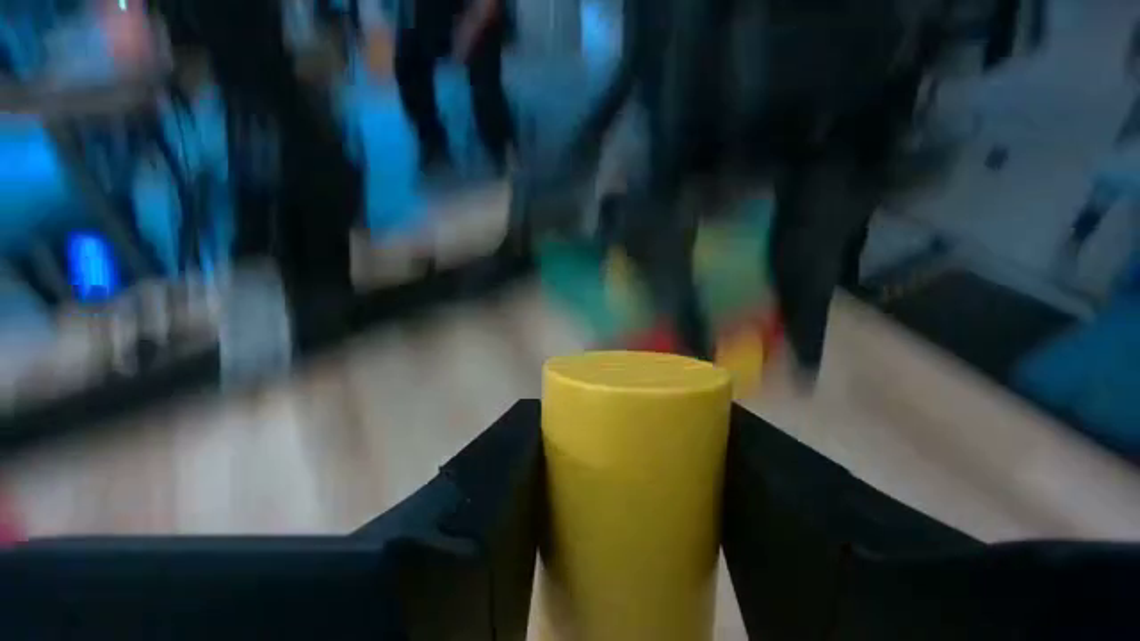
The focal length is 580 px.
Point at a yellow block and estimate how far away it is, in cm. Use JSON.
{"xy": [635, 403], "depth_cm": 7.8}
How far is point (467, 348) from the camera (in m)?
0.45
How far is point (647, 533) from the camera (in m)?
0.08
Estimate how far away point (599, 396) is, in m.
0.08
